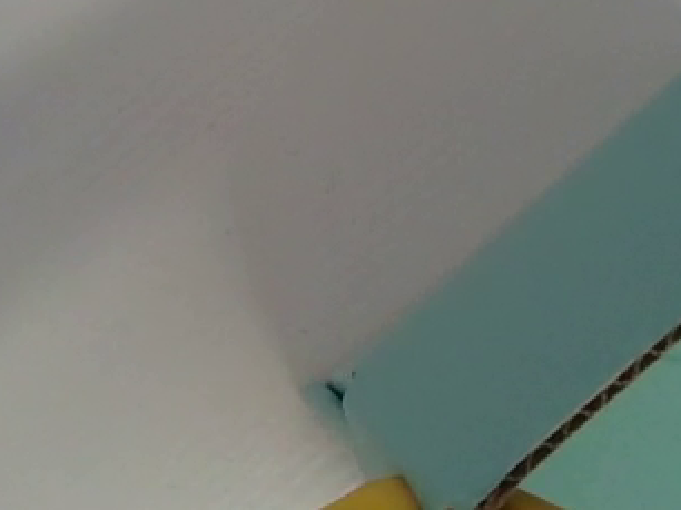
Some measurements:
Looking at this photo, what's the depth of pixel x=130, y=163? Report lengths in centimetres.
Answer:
21.4 cm.
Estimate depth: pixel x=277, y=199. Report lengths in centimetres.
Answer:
21.7 cm.
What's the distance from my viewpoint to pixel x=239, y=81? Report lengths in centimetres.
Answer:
21.8 cm.
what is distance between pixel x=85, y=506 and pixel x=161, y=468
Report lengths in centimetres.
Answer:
1.8 cm.
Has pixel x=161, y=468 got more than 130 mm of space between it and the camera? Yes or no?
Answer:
Yes.
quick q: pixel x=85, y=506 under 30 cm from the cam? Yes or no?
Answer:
Yes.
